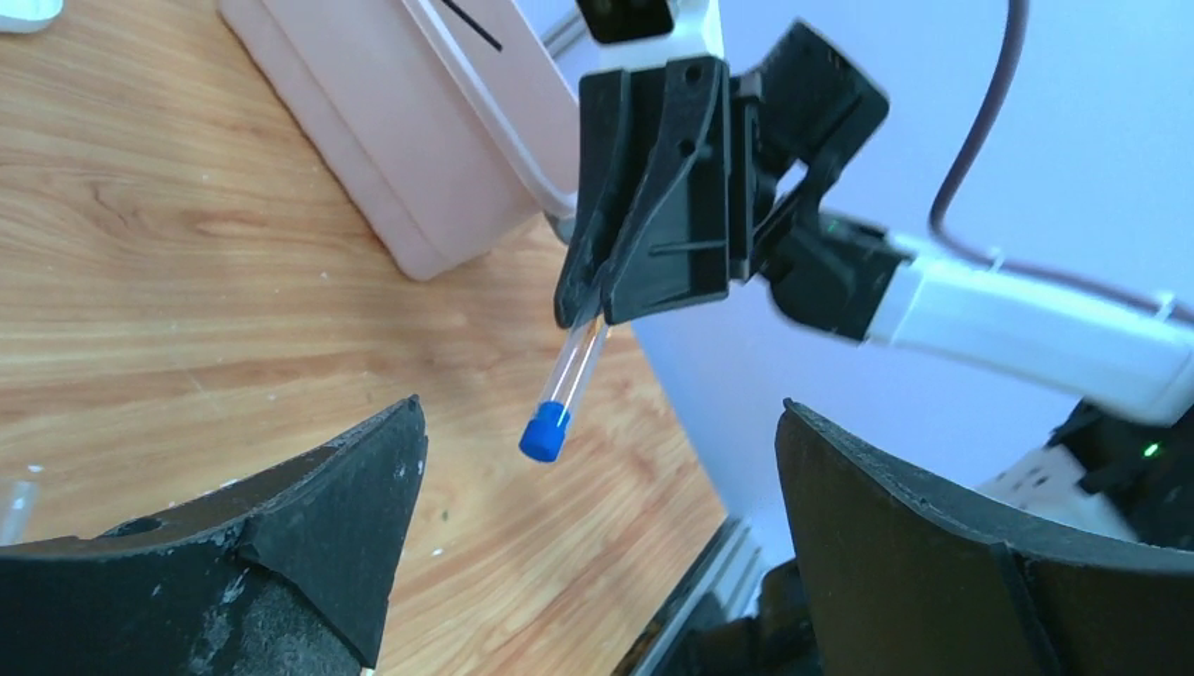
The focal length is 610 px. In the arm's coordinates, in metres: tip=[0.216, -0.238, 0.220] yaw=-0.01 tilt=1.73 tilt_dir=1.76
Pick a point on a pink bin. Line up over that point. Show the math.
Pink bin: at (437, 116)
Going straight down, the gripper lands at: (164, 668)
Offset right in the image ≈ -0.057 m (as if seen from straight overhead; perspective puts the point's pixel right of the landing spot)
Offset up in the image ≈ 0.296 m
Image right, in the arm's axes = (cos(yaw), sin(yaw)) = (cos(-0.01), sin(-0.01)) = (1.000, -0.010)
Image up, in the arm's axes = (-sin(yaw), cos(yaw)) = (0.010, 1.000)
Move = offset right × image right + offset up × image up = -0.057 × (1.000, -0.010) + 0.296 × (0.010, 1.000) = (-0.054, 0.297) m
Goal = tip + move = (0.216, -0.238) + (-0.054, 0.297) = (0.162, 0.059) m
Distance to move = √((-0.054)² + 0.297²) = 0.302 m
Lined up before the move (within 0.02 m)? 0.302 ≥ 0.02, so no
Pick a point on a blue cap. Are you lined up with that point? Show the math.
Blue cap: at (545, 433)
Going straight down, the gripper lands at: (164, 668)
Offset right in the image ≈ 0.013 m
Offset up in the image ≈ 0.024 m
Image right, in the arm's axes = (cos(yaw), sin(yaw)) = (cos(-0.01), sin(-0.01)) = (1.000, -0.010)
Image up, in the arm's axes = (-sin(yaw), cos(yaw)) = (0.010, 1.000)
Move = offset right × image right + offset up × image up = 0.013 × (1.000, -0.010) + 0.024 × (0.010, 1.000) = (0.013, 0.024) m
Goal = tip + move = (0.216, -0.238) + (0.013, 0.024) = (0.229, -0.214) m
Distance to move = √(0.013² + 0.024²) = 0.027 m
Lined up (within 0.02 m)? 0.027 ≥ 0.02, so no
